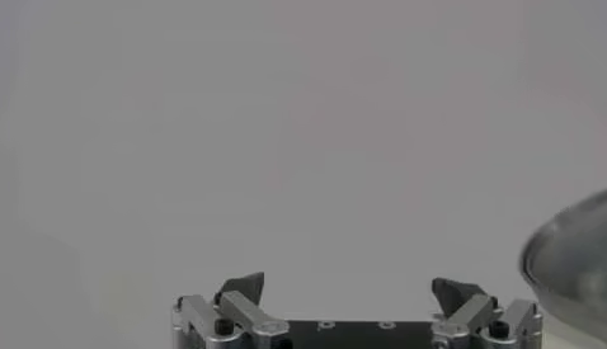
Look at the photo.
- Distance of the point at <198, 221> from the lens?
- 0.552 metres.
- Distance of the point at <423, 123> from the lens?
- 0.569 metres.
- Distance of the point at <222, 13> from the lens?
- 0.554 metres.
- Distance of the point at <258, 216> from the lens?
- 0.556 metres.
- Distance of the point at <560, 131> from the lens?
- 0.578 metres.
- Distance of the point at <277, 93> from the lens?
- 0.558 metres.
